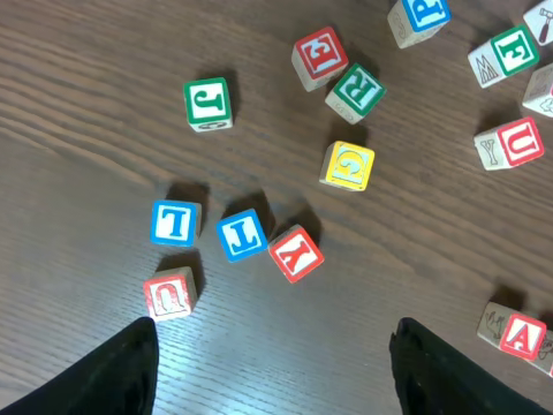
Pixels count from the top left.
the block at [319, 59] approach depth from the gripper tips (cm): 21.3
left or right from the fingertips to the yellow cube at [350, 159]: right
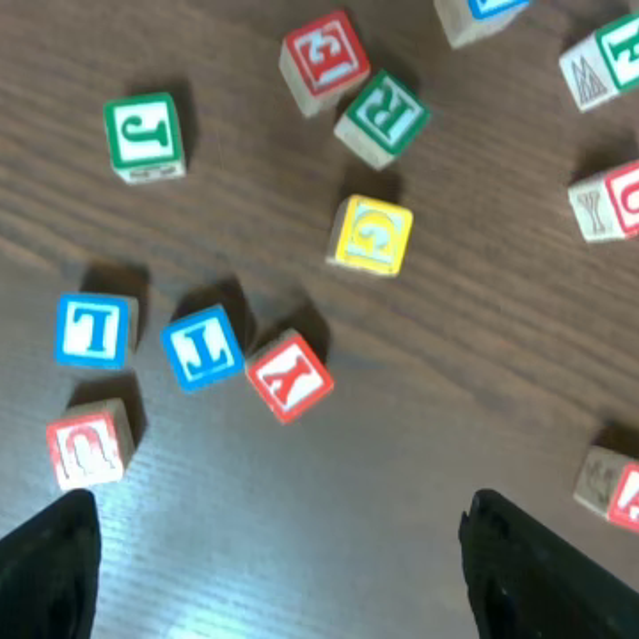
the block at [327, 68] approach depth from the gripper tips (cm): 20.5
left or right from the fingertips to the yellow cube at [373, 222]: right
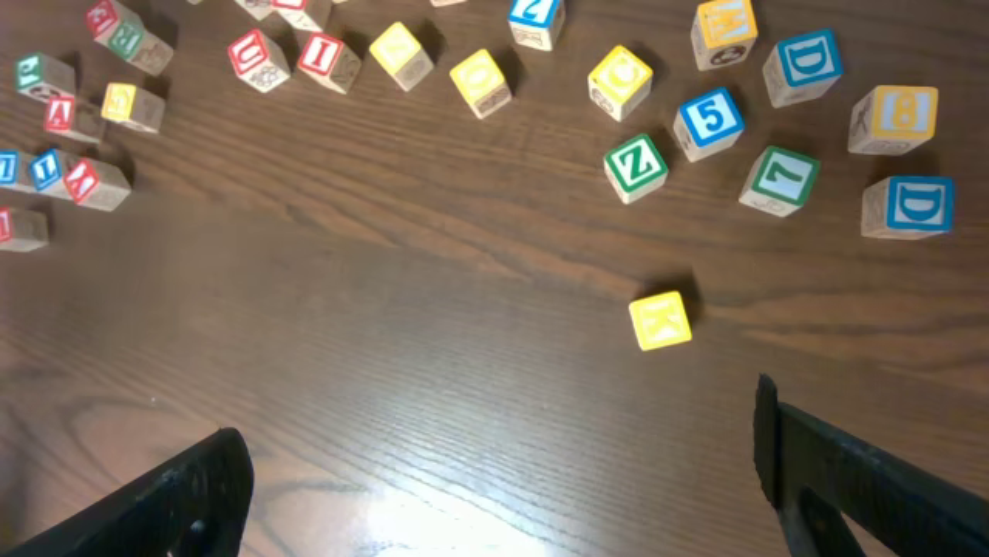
the yellow cube at [657, 311] approach depth from the gripper tips (cm): 19.6
left or right from the fingertips to the block at [907, 203]: right
